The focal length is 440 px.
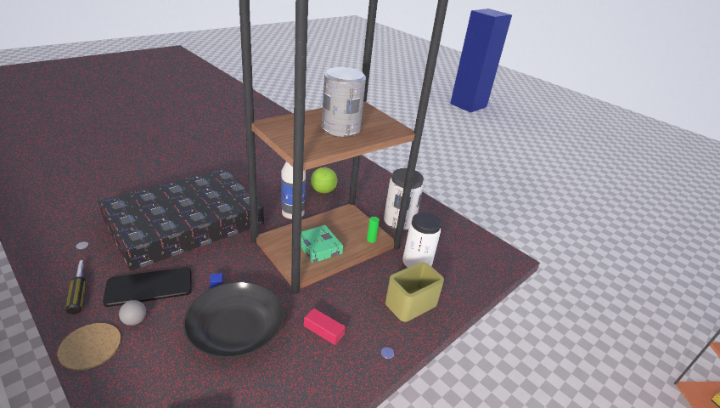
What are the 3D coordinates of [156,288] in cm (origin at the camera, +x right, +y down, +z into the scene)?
(-39.0, 16.2, 85.1)

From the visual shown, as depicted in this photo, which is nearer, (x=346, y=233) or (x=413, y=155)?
(x=413, y=155)

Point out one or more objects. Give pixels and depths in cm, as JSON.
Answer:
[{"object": "box", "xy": [320, 244], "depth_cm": 95.9}, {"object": "coaster", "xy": [89, 346], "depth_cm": 73.9}, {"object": "jar", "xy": [396, 197], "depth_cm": 103.9}, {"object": "ball", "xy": [132, 313], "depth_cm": 76.4}]

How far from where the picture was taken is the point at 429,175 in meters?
2.897

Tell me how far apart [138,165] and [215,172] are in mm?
257

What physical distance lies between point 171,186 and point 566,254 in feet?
6.701

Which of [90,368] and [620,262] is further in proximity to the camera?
[620,262]

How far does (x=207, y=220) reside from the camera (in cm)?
96.1

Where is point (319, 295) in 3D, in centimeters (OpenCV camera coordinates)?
(-8.1, 18.3, 88.9)

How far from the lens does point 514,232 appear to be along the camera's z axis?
247.1 centimetres

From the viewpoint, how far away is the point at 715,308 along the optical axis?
6.960ft

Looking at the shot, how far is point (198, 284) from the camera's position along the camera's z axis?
88.1 centimetres

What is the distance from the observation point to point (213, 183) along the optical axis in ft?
3.550

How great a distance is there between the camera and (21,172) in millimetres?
1131

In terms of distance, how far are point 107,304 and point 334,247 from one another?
0.440m

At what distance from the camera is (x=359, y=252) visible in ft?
3.240

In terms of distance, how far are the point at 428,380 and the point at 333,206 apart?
88.0 cm

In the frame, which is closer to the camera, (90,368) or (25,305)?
(90,368)
